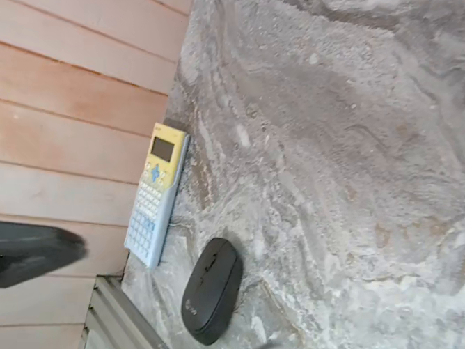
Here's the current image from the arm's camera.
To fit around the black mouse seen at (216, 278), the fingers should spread 5 cm.
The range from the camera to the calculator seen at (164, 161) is 58 cm.
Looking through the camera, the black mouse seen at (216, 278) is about 45 cm away.
